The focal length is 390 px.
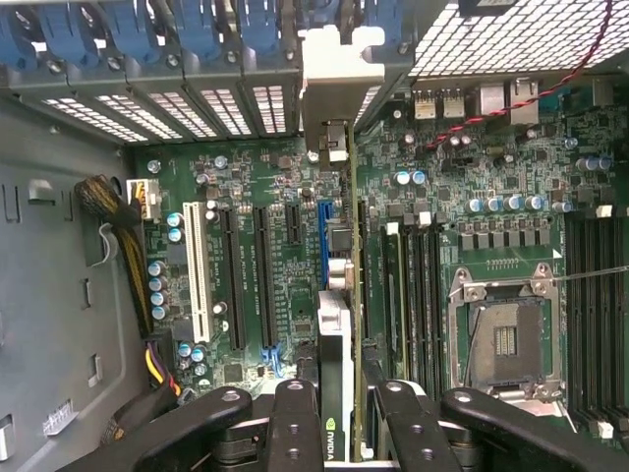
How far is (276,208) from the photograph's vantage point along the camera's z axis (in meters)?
0.248

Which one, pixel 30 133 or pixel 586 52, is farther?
pixel 586 52

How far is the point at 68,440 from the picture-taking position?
0.165 m

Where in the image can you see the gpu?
[334, 335]

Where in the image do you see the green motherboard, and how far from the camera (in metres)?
(247, 177), 0.246 metres

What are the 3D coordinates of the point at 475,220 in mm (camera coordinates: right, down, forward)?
(106, -13, 254)

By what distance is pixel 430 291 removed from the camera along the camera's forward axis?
25.3 cm

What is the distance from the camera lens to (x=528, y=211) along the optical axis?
0.255 meters

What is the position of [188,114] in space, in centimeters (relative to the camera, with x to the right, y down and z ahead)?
(-5.9, -5.9, 18.1)

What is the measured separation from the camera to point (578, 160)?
255mm

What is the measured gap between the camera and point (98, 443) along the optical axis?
0.617ft

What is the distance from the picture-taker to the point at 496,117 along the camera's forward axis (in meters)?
0.231

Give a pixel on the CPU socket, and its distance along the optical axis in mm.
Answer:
(506, 339), 259 mm

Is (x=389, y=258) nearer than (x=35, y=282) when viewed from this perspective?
No

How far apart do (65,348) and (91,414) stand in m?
0.040

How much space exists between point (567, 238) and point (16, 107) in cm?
30.8

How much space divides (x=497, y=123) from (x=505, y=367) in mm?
160

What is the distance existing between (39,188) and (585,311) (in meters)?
0.321

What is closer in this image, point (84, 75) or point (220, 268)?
point (84, 75)

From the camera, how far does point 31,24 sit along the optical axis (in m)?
0.124
